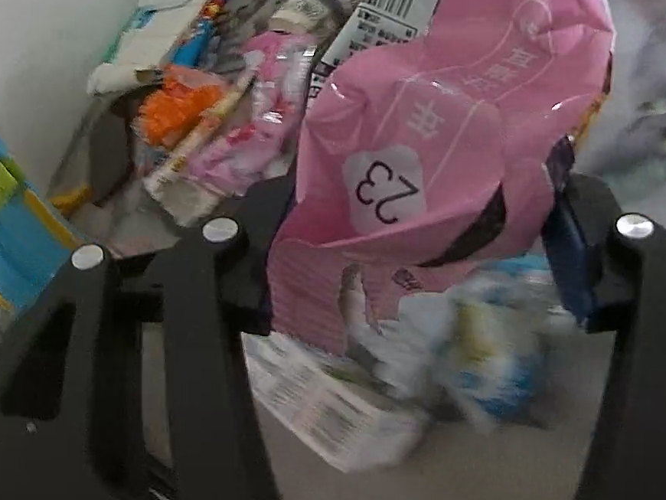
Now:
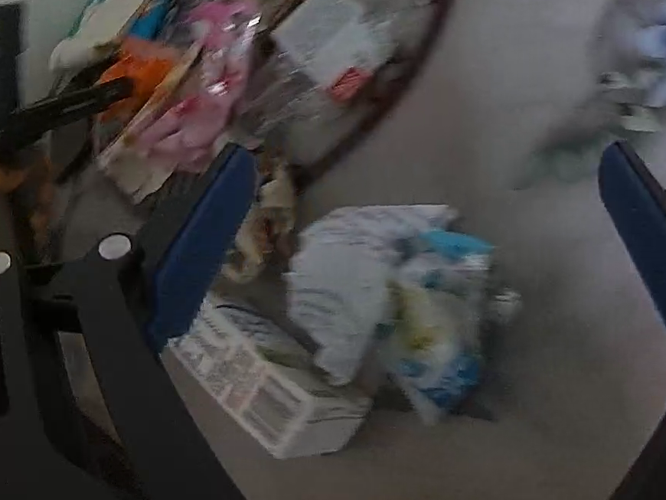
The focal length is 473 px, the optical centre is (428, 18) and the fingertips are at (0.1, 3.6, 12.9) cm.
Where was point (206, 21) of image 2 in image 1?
[258, 52]
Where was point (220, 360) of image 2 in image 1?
[279, 377]
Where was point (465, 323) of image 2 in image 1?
[523, 336]
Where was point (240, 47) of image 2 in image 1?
[294, 78]
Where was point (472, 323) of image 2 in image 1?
[530, 336]
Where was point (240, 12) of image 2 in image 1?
[295, 44]
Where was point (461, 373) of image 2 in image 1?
[517, 384]
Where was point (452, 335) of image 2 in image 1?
[509, 348]
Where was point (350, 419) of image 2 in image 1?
[406, 430]
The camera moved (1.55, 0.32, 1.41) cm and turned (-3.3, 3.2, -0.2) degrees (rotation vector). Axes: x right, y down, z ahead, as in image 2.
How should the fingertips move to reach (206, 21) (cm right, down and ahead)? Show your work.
Same point in image 1: (258, 52)
Lens distortion: too large to triangulate
Depth by eye ≈ 31.1 cm
Right of the camera ≈ -15.8 cm
Down from the camera ≈ 0.2 cm
Offset = (right, down, depth) - fingertips = (-15.8, 0.2, 31.1) - (0.1, 3.6, 12.9) = (-15.9, -3.4, 18.2) cm
Between the fingers? no
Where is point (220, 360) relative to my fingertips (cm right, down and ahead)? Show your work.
Same point in image 1: (279, 377)
Lens distortion: too large to triangulate
Depth by eye ≈ 15.6 cm
Right of the camera ≈ -9.4 cm
Down from the camera ≈ 15.5 cm
Offset = (right, down, depth) - fingertips = (-9.4, 15.5, 15.6) - (0.1, 3.6, 12.9) = (-9.5, 11.9, 2.7) cm
Between the fingers? no
